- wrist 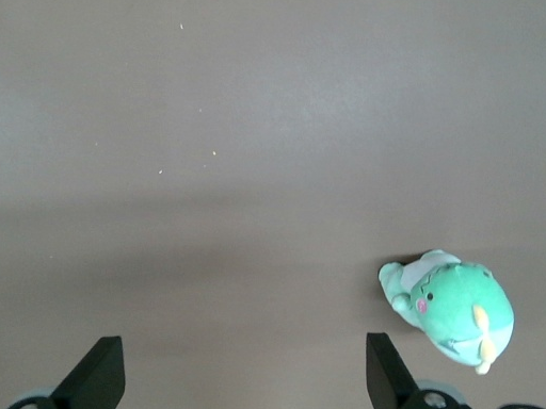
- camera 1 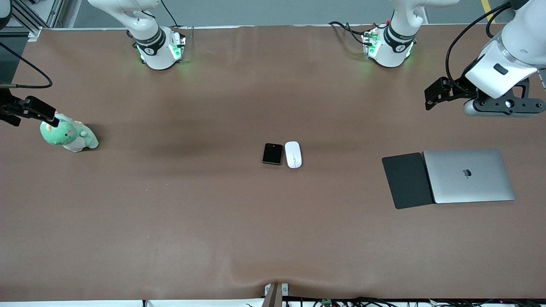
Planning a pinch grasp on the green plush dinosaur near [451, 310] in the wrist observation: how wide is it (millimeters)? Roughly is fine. 100 mm
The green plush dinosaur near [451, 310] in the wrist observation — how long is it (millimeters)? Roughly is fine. 150 mm
